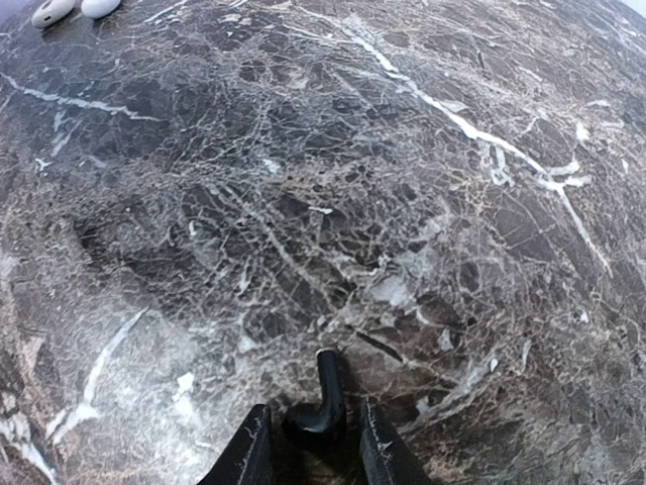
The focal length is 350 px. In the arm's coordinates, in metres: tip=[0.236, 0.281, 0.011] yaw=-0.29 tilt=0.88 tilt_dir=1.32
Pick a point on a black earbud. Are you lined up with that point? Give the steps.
Black earbud: pixel (315, 428)
Going straight down, the gripper lands at: (314, 419)
Offset right in the picture ~ 0.001 m
Offset up in the picture ~ -0.002 m
Picture right, in the arm's axes = (cos(yaw), sin(yaw)) = (cos(-0.29), sin(-0.29)) = (0.958, -0.286)
Picture up, in the arm's axes = (-sin(yaw), cos(yaw)) = (0.286, 0.958)
Move = offset right * picture right + offset up * picture up = 0.001 * (0.958, -0.286) + (-0.002) * (0.286, 0.958) = (0.000, -0.002) m
Target = tip + move = (0.236, 0.281) + (0.000, -0.002) = (0.236, 0.279) m
Distance to move = sqrt(0.000**2 + (-0.002)**2) = 0.002 m
Lined up (within 0.02 m)? 0.002 < 0.02, so yes
